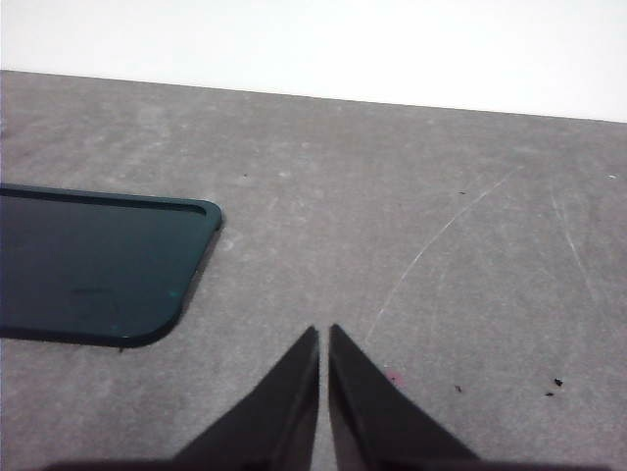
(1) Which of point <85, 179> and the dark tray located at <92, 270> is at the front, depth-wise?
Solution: The dark tray located at <92, 270> is nearer the lens.
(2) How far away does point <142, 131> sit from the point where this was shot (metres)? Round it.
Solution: 0.53 m from the camera.
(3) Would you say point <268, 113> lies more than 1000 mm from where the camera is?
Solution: no
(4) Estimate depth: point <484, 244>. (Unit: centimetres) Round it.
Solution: It's about 38 cm away.
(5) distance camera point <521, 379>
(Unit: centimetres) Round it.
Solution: Its depth is about 26 cm.
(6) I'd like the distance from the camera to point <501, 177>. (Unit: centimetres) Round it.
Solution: Roughly 49 cm from the viewpoint.
